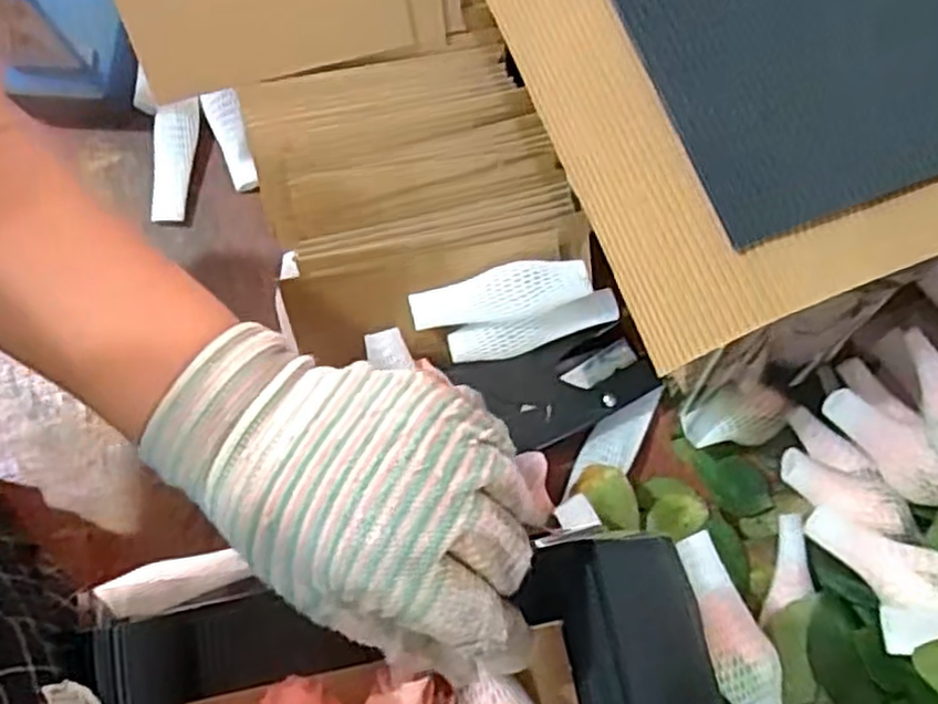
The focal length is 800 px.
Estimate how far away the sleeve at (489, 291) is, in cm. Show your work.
Opposite edges: (413, 318), (588, 271)
Physical size: about 9.0 cm
Size in pixels = sqrt((588 - 413)^2 + (318 - 271)^2) = 181 px
Depth = focal length * physical size / size in pixels = 800 * 9.0 / 181 = 39.8 cm
